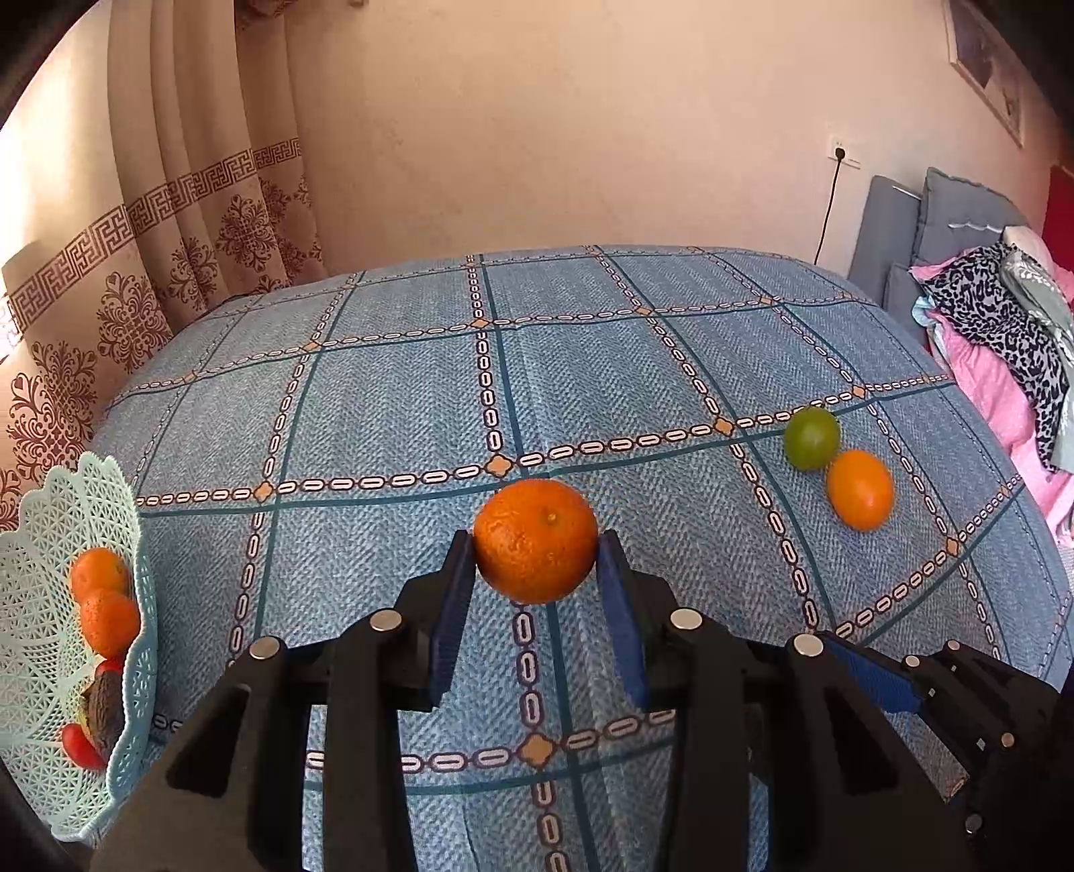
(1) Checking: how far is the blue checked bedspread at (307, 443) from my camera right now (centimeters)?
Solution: 20.5
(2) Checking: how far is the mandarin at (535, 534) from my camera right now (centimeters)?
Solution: 11.4
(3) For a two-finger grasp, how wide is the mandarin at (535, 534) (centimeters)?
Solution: 3.6
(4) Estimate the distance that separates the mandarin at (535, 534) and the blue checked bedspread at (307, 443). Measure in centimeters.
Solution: 15.7
